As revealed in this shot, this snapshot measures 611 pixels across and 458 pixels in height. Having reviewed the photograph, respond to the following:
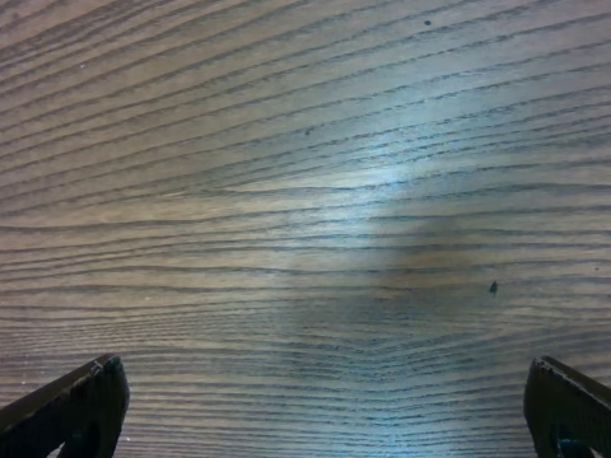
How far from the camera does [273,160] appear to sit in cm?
18.5

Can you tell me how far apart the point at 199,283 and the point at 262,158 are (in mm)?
66

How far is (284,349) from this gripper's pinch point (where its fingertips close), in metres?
0.096

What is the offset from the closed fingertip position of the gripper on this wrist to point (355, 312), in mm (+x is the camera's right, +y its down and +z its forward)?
(18, 2, 84)

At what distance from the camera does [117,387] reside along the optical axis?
0.307ft

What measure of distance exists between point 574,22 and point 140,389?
0.250m

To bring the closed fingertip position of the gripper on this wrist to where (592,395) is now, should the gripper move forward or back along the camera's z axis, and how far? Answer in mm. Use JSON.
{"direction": "back", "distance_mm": 24}

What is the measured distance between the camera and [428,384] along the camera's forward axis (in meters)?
0.173

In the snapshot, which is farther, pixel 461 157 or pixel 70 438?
pixel 461 157

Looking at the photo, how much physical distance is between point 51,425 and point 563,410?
0.094 m

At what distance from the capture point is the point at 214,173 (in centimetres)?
19.2

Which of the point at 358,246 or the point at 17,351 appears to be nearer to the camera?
the point at 358,246

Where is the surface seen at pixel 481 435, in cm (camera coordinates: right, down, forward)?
(7.4, 8.6, 16.8)

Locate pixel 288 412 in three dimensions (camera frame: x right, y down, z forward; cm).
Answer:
(-0.8, 8.4, 18.8)

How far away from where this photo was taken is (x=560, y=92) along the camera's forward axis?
0.156 m

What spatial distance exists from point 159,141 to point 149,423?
137 millimetres

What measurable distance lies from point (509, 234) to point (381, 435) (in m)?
0.102

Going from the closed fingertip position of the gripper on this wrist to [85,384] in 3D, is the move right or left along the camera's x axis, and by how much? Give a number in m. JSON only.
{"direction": "left", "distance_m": 0.046}

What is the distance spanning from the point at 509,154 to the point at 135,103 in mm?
170

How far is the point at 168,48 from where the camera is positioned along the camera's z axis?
0.195 m

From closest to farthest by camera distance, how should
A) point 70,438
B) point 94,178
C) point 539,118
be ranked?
point 70,438
point 539,118
point 94,178

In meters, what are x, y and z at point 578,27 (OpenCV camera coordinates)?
(0.106, -0.078, 0.153)

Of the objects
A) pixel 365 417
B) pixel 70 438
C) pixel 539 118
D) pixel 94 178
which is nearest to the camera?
pixel 70 438

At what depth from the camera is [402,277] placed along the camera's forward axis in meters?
0.173

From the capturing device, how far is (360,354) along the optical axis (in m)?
0.179

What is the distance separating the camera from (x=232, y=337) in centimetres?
19.3

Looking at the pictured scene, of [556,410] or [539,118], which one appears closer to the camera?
[556,410]
